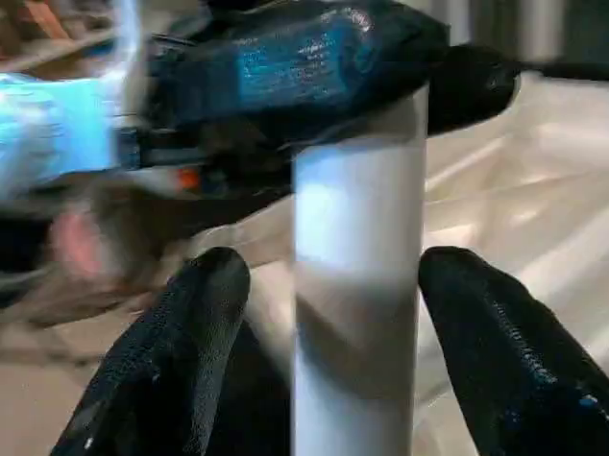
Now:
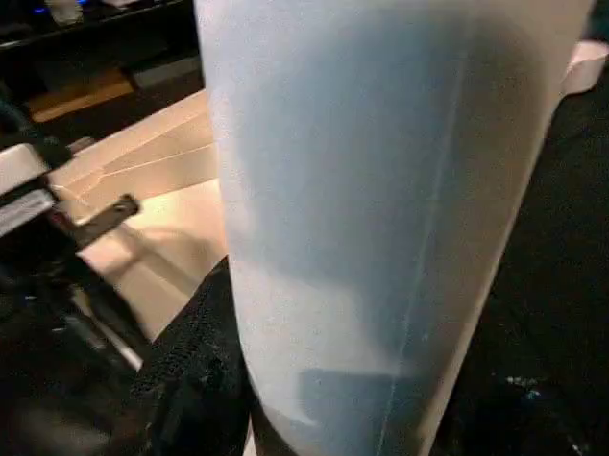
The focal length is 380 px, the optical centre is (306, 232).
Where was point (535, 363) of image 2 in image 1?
on the gripper
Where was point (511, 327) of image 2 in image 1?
on the gripper
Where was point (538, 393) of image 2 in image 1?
on the gripper
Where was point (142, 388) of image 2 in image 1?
on the gripper
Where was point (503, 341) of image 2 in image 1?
on the gripper
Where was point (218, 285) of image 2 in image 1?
on the gripper
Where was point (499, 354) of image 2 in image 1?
on the gripper
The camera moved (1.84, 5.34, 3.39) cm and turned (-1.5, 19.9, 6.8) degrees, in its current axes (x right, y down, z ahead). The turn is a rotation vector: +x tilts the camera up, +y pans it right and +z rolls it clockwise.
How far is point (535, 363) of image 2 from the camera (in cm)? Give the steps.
In image 1: it moves with the camera, so can't triangulate
Depth: about 6.6 cm
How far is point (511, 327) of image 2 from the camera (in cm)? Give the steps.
In image 1: it moves with the camera, so can't triangulate
Depth: about 7.3 cm
